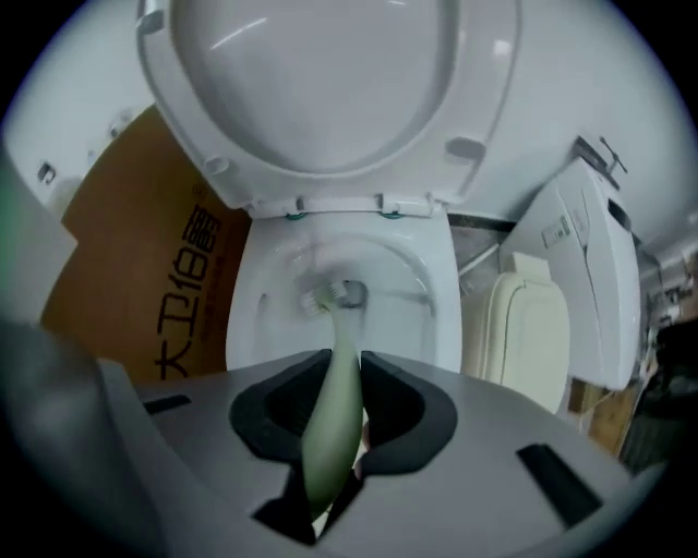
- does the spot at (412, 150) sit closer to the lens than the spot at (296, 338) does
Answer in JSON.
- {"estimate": true}
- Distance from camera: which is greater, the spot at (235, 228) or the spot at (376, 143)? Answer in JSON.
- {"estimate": "spot at (235, 228)"}
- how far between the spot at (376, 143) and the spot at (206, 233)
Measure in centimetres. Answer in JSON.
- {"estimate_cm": 34.1}
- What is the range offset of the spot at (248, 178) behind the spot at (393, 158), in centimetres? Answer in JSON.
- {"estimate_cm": 3.0}
